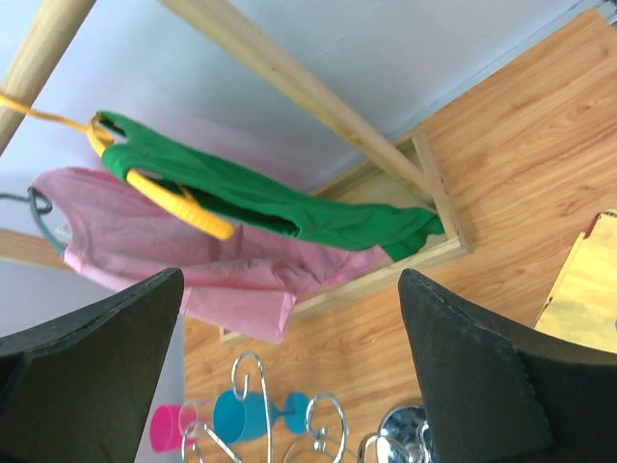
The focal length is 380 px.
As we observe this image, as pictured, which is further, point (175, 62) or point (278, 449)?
point (278, 449)

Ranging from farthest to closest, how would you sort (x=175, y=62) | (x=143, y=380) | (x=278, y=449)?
(x=278, y=449) > (x=175, y=62) > (x=143, y=380)

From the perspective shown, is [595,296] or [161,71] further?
[161,71]

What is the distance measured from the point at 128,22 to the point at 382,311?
0.585 m

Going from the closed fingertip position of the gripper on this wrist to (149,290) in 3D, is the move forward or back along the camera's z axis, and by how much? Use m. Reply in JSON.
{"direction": "back", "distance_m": 0.030}

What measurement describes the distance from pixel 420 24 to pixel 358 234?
34.0 centimetres

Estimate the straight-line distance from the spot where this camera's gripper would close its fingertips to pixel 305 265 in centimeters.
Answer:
55.7

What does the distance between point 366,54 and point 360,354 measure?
0.508 m

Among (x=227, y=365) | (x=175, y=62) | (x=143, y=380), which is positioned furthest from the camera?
(x=227, y=365)

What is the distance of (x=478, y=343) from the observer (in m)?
0.083

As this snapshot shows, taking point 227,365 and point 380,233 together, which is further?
point 227,365

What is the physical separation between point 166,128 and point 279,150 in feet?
0.713

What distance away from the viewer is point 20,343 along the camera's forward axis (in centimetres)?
7.5

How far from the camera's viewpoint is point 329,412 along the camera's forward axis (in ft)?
2.193

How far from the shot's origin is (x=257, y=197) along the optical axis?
1.382ft

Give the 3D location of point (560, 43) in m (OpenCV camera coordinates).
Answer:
(0.402, -0.291, 0.584)

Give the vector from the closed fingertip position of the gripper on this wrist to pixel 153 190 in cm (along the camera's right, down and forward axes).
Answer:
(-11.9, -5.1, 16.1)

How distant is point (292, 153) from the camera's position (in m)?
0.775

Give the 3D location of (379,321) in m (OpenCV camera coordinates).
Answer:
(0.129, 0.162, 0.656)

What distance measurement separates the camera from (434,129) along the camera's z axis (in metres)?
0.693

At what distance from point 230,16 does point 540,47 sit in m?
0.544

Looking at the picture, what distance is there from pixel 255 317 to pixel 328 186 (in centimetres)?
33.1

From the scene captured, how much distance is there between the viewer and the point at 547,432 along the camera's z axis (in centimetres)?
6.3

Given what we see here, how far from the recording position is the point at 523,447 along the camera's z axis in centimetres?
7.0

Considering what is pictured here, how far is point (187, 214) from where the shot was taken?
310mm

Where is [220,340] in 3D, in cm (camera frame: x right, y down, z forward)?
(-21.2, 27.8, 92.9)

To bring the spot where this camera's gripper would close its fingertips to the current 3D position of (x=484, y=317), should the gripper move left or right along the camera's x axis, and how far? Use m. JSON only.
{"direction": "right", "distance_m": 0.052}
